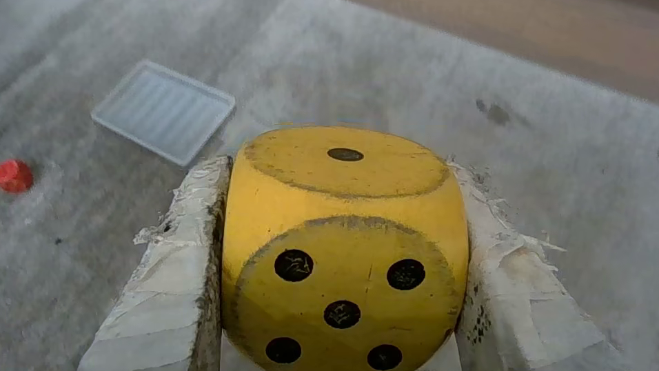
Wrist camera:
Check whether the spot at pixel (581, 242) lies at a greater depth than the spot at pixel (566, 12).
no
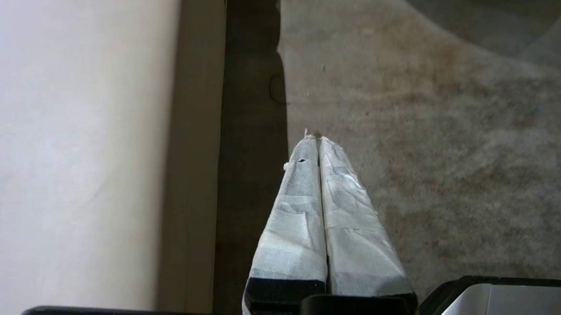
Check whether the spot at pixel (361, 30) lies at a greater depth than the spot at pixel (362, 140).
yes
